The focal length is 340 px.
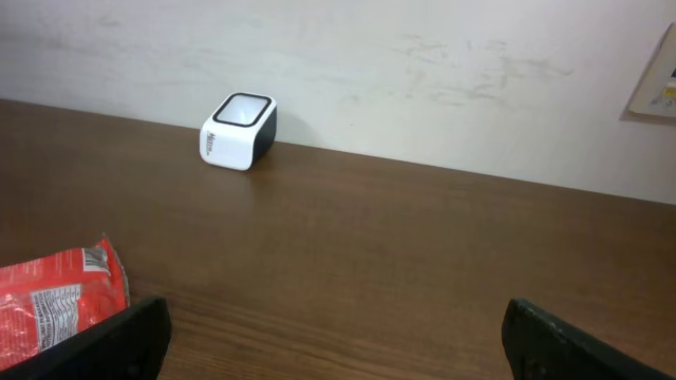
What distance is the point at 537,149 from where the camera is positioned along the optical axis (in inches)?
22.40

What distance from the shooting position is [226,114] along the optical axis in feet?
1.769

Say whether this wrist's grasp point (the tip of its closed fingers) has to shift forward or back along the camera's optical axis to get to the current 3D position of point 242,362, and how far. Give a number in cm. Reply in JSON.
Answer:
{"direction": "forward", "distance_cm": 16.4}

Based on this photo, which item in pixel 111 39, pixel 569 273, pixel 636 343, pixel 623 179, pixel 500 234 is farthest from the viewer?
pixel 111 39

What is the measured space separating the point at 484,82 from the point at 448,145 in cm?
11.4

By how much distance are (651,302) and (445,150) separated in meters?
0.336

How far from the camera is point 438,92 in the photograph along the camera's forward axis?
0.556 meters

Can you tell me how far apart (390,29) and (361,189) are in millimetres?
251

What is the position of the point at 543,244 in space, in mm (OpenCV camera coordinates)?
(267, 71, 437)

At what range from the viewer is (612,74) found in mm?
498

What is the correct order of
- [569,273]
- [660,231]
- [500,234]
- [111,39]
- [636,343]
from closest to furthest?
[636,343]
[569,273]
[500,234]
[660,231]
[111,39]

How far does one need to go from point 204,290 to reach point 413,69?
442 mm

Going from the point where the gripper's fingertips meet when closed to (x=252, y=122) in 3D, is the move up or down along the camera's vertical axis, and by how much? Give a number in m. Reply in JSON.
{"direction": "up", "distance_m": 0.135}

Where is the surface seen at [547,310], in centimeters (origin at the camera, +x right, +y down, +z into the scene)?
(21.0, 12.1, 33.5)

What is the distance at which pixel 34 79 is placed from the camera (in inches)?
27.12

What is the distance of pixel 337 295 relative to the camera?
32.8 cm

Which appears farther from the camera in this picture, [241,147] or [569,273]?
[241,147]

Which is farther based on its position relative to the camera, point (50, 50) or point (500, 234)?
point (50, 50)

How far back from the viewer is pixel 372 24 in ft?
1.729

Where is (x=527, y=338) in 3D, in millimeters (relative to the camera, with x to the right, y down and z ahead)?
(47, 37, 83)

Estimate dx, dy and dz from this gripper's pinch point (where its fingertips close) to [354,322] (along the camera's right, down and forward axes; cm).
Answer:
(1.7, 8.3, 20.7)

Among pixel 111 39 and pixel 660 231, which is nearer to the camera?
pixel 660 231

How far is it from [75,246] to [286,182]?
0.265 meters

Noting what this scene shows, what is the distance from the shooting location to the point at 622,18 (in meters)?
0.465

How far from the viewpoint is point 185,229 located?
1.291ft

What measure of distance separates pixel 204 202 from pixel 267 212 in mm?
86

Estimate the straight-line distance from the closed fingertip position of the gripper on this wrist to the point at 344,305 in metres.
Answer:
0.235
